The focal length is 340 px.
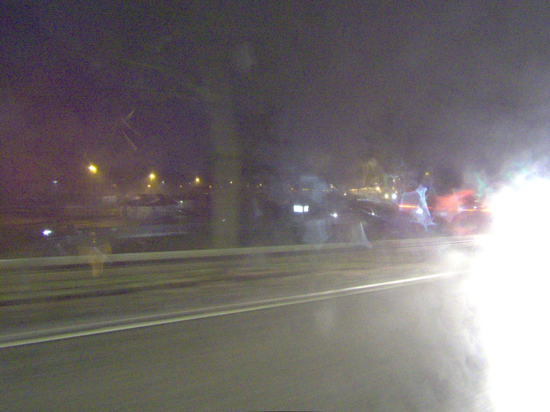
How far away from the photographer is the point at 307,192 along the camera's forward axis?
532 inches

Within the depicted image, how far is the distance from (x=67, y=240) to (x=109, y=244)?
1313mm

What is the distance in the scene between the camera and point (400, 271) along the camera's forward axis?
24.0 feet

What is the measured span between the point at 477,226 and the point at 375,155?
254 inches

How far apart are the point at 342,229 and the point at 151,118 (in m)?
7.42

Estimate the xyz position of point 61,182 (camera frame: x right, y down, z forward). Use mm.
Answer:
(-6725, -724, 10936)

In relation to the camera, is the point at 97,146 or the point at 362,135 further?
the point at 362,135

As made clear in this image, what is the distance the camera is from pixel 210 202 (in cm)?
1053

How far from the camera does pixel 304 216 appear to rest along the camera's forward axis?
1432 cm

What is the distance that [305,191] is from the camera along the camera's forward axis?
13435 mm

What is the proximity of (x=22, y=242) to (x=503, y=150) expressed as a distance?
1488 centimetres

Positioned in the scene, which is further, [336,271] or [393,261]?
[393,261]

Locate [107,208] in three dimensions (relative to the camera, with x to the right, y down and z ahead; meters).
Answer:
(-5.05, 0.08, 10.44)

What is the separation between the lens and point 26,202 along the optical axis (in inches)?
454

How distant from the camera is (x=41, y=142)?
11.9 m

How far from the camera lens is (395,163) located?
15.9 meters

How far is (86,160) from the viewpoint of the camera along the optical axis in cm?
1190

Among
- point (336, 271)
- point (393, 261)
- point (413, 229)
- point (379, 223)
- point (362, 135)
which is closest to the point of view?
point (336, 271)

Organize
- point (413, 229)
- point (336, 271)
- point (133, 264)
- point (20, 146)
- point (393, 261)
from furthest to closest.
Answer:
point (413, 229), point (20, 146), point (393, 261), point (336, 271), point (133, 264)

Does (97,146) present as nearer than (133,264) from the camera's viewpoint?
No

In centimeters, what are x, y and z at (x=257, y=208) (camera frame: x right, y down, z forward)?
(-54, 7, 1075)

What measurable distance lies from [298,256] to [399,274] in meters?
2.46

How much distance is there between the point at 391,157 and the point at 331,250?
485 inches
